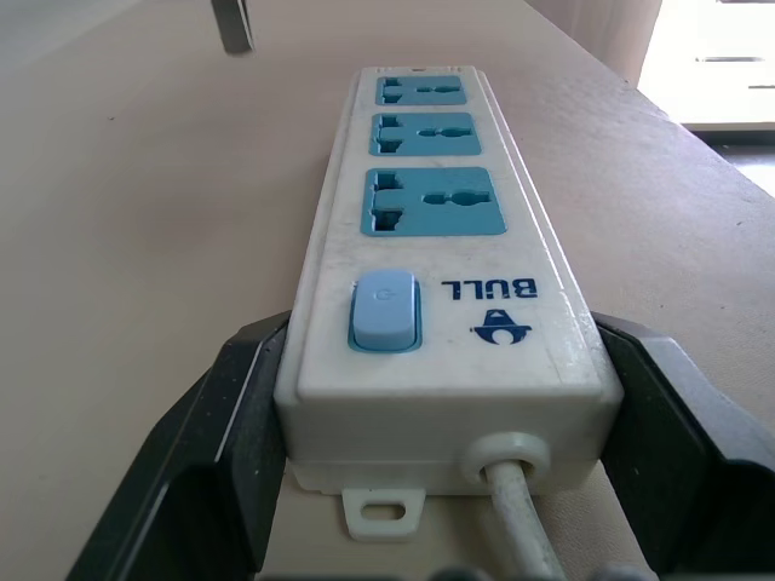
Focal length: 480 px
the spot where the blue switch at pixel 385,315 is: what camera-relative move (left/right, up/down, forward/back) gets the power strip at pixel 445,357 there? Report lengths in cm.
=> Left by 1 centimeter, up by 1 centimeter, forward by 0 centimeters
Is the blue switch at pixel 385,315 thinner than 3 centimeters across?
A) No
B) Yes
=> B
